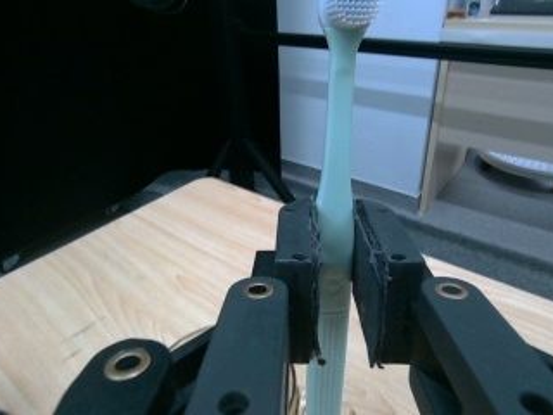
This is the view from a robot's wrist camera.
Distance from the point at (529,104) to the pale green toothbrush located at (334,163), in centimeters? About 135.0 centimeters
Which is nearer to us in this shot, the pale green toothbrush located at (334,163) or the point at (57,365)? The pale green toothbrush located at (334,163)
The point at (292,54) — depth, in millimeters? About 1607 millimeters
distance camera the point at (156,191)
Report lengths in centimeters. About 166.7 centimeters
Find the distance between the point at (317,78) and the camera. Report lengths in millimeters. About 1586 millimeters
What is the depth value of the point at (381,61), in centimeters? About 136.0 centimeters
